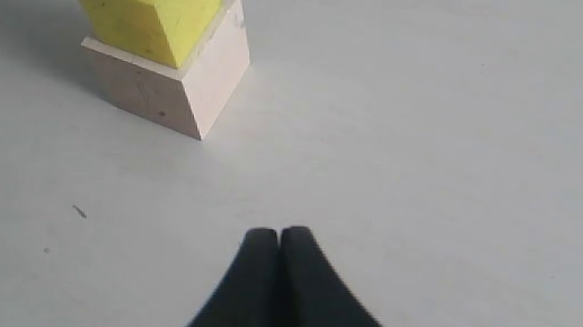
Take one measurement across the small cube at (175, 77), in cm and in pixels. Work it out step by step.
Physical size ≈ 11.1 cm
Endpoints: (110, 100), (248, 53)
Size in pixels = sqrt((248 - 110)^2 + (100 - 53)^2) = 146 px
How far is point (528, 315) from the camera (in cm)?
33.9
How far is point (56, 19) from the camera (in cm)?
48.8
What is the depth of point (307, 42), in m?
0.458
